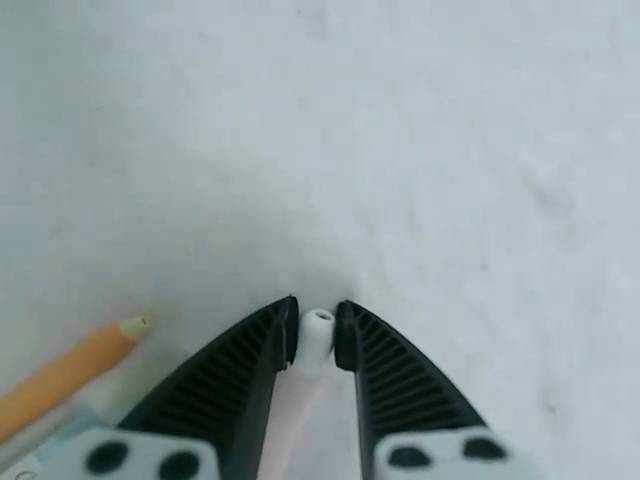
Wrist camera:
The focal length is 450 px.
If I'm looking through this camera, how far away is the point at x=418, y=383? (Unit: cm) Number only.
10
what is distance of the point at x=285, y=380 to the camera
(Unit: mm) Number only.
155
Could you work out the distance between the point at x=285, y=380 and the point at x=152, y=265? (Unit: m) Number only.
0.06
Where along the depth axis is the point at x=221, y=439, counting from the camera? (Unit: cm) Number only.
8
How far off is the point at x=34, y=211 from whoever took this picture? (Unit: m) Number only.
0.15
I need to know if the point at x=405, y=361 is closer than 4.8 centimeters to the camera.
No
